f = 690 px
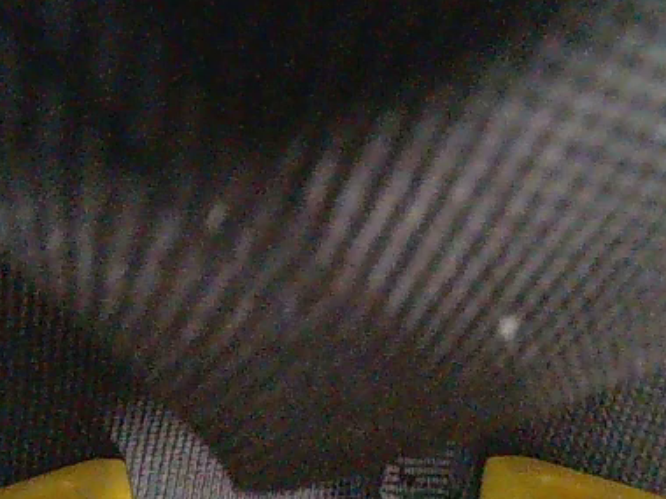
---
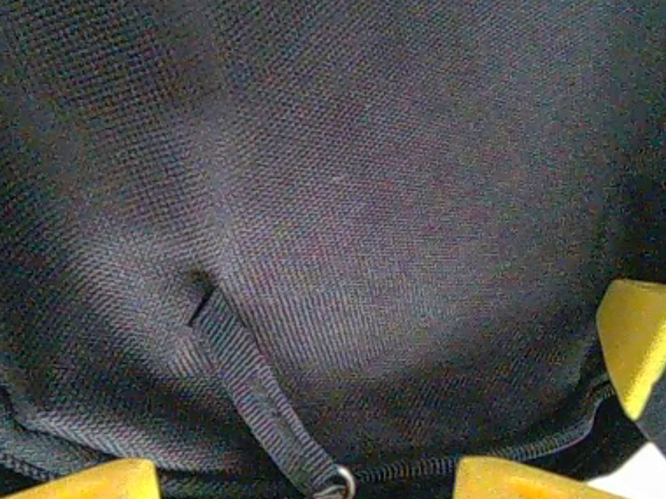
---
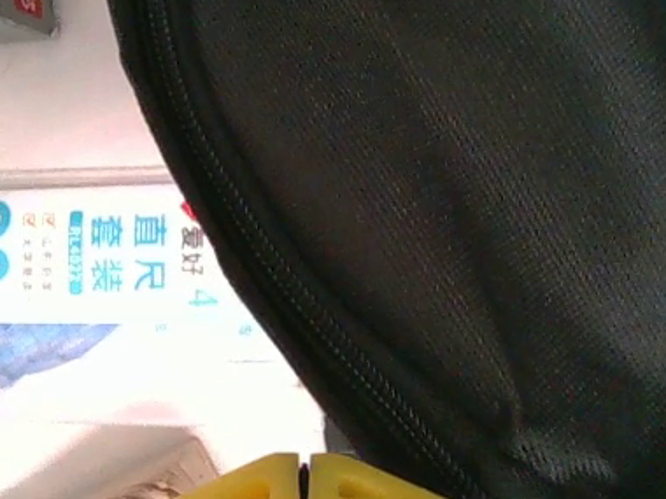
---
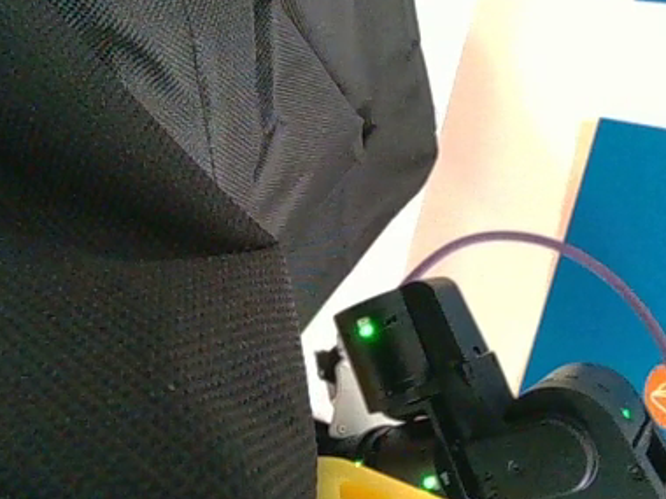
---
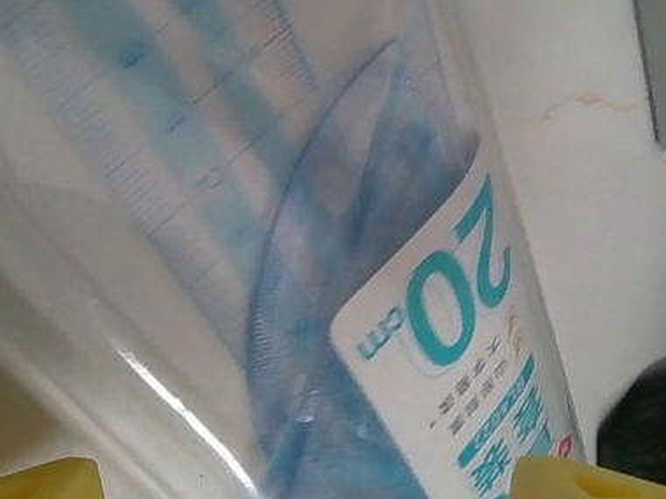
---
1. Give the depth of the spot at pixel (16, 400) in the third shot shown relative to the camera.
24.5 cm
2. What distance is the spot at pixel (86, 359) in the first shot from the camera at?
8.2 cm
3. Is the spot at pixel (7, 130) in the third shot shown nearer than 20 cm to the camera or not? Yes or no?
no
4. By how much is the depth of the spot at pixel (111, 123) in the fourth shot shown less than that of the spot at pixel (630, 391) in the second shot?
10.6 cm
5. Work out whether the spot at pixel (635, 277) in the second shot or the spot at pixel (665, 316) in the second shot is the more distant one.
the spot at pixel (635, 277) in the second shot
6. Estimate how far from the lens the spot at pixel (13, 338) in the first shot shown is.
7.8 cm
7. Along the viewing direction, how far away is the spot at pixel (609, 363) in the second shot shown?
19.5 cm
